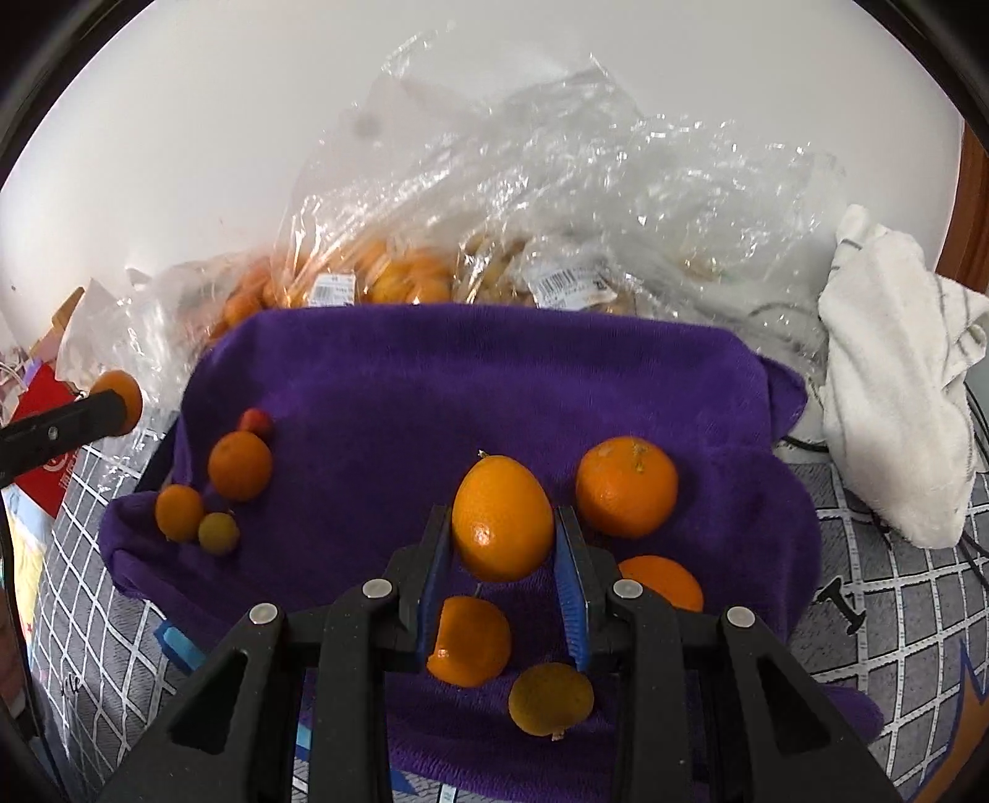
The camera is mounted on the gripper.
What does the bigger orange at (502,514) measure across?
Answer: Maybe 3.0 cm.
what is distance between the purple towel at (382,403) and the bigger orange at (502,514)
Answer: 13.0 cm
Depth to the purple towel, please.
Answer: It's roughly 20.9 cm from the lens.
